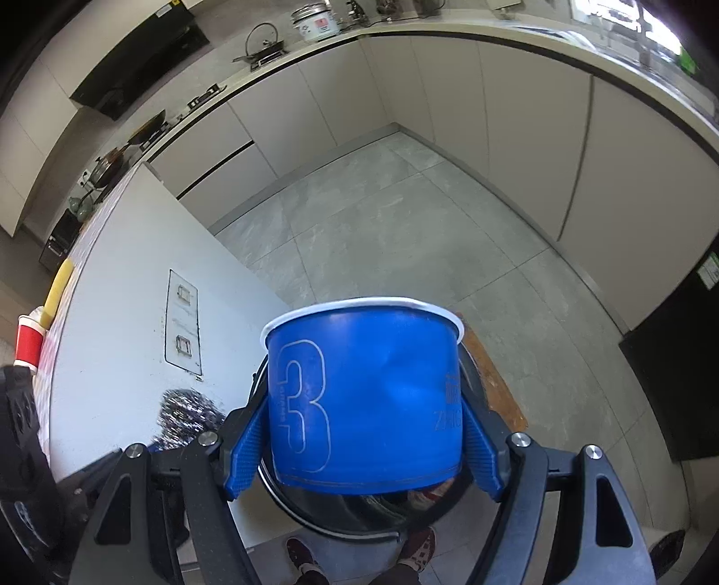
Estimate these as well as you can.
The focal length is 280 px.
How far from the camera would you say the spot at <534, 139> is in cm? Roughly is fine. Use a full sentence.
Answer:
In this image, the depth of the spot at <534, 139> is roughly 64 cm.
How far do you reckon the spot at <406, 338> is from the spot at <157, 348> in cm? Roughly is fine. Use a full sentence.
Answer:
The spot at <406, 338> and the spot at <157, 348> are 36 cm apart.
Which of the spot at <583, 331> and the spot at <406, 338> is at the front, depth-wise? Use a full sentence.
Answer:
When the spot at <583, 331> and the spot at <406, 338> are compared by distance to the camera, the closer is the spot at <406, 338>.
